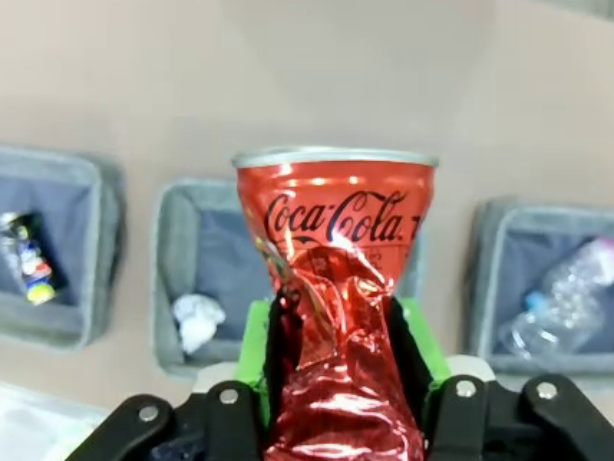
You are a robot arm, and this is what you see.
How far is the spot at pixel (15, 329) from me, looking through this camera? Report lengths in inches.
22.5 in
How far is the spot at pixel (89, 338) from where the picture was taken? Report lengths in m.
0.552 m
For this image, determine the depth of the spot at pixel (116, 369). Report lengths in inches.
24.9 in
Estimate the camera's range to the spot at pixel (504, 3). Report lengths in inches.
23.6 in
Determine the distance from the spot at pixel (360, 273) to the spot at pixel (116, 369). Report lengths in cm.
59.1 cm
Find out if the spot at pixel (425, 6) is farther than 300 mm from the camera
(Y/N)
Y
